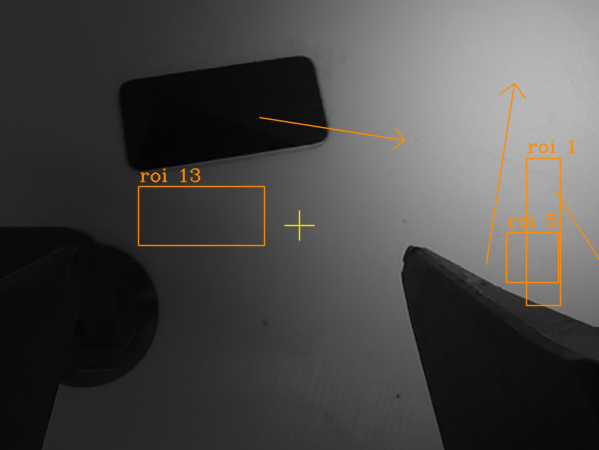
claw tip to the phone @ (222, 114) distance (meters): 0.249
